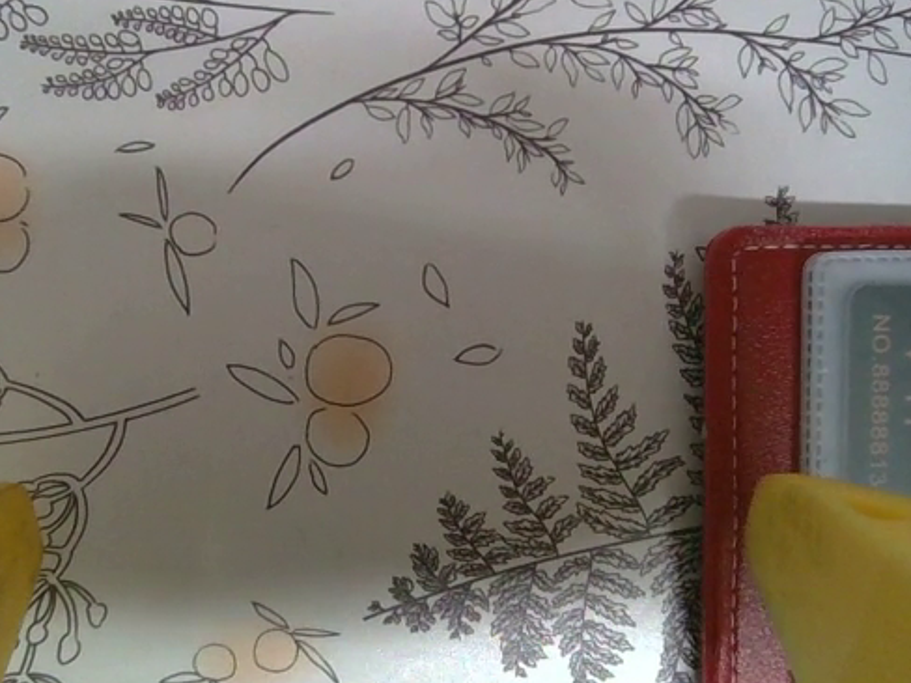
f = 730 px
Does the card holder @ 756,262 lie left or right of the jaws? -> Right
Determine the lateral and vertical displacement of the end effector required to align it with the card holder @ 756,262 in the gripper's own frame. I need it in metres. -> Right 0.053 m, up 0.024 m
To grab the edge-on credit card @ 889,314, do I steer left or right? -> Right
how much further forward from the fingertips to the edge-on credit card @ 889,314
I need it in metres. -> Roughly 0.021 m
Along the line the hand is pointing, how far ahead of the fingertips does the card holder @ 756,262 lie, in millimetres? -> Roughly 25 mm
